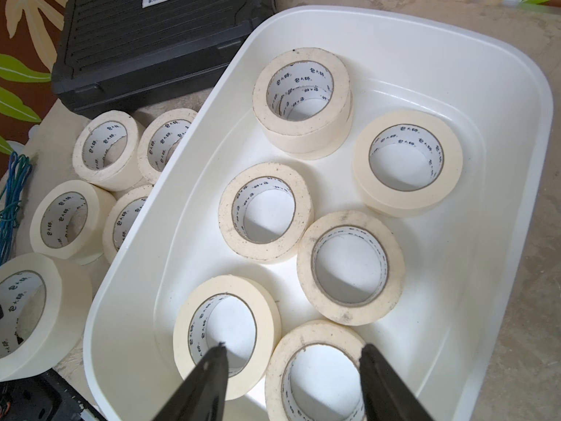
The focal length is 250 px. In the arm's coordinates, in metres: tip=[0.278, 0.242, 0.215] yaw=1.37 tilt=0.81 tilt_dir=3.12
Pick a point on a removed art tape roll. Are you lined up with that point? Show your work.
Removed art tape roll: at (22, 295)
Going straight down, the gripper lands at: (320, 328)
Error right in the picture: about -0.338 m
Error up in the picture: about 0.027 m
Picture right, in the arm's axes = (cos(yaw), sin(yaw)) = (cos(1.37), sin(1.37)) = (0.199, 0.980)
Picture up, in the arm's axes = (-sin(yaw), cos(yaw)) = (-0.980, 0.199)
Move = error right * picture right + error up * picture up = -0.338 * (0.199, 0.980) + 0.027 * (-0.980, 0.199) = (-0.094, -0.326) m
New position = tip + move = (0.278, 0.242) + (-0.094, -0.326) = (0.184, -0.084) m
Length of the move = sqrt((-0.094)^2 + (-0.326)^2) = 0.339 m
Lined up (within 0.02 m)? 0.339 >= 0.02, so no
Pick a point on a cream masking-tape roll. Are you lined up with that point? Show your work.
Cream masking-tape roll: at (414, 133)
Going straight down, the gripper lands at: (320, 328)
Error right in the picture: about 0.118 m
Error up in the picture: about 0.207 m
Picture right, in the arm's axes = (cos(yaw), sin(yaw)) = (cos(1.37), sin(1.37)) = (0.199, 0.980)
Picture up, in the arm's axes = (-sin(yaw), cos(yaw)) = (-0.980, 0.199)
Move = error right * picture right + error up * picture up = 0.118 * (0.199, 0.980) + 0.207 * (-0.980, 0.199) = (-0.179, 0.157) m
New position = tip + move = (0.278, 0.242) + (-0.179, 0.157) = (0.099, 0.399) m
Length of the move = sqrt((-0.179)^2 + 0.157^2) = 0.238 m
Lined up (within 0.02 m)? 0.238 >= 0.02, so no
